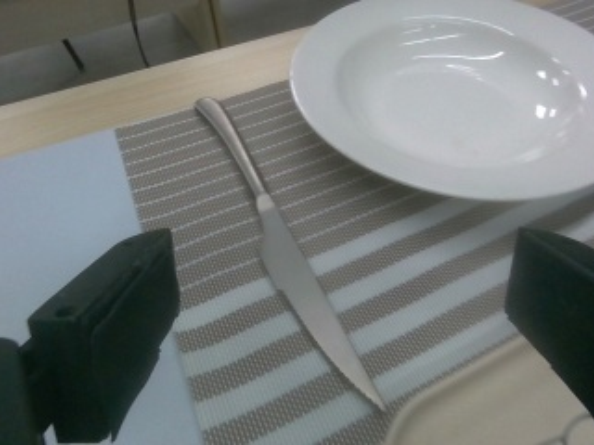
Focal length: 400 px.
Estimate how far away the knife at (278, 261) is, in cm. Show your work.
True span ≈ 2.0 cm
Endpoints: (266, 268), (300, 249)
Span in the image = √((300 - 266)² + (268 - 249)²) = 39 px
Distance from the camera = focal length × true span / span in the image = 400 × 2.0 / 39 = 20.5 cm
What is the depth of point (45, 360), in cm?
6.2
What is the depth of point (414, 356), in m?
0.18
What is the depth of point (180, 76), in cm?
34.4
